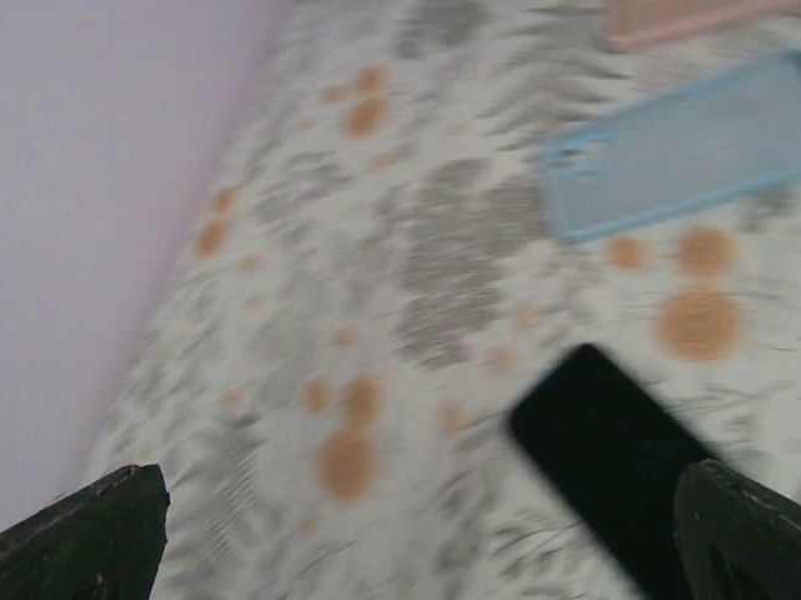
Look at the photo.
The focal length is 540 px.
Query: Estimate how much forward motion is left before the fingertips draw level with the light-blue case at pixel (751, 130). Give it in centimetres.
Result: 23.6 centimetres along the approach axis.
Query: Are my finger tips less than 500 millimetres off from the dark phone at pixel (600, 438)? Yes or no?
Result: Yes.
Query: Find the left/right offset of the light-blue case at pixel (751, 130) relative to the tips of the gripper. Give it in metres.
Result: My estimate is 0.183 metres to the right.
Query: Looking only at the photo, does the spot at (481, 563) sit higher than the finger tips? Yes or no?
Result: No.
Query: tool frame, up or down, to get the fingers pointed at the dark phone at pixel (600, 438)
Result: It's down in the gripper's frame.
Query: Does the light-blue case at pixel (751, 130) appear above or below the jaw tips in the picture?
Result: The light-blue case at pixel (751, 130) appears above the jaw tips in the picture.
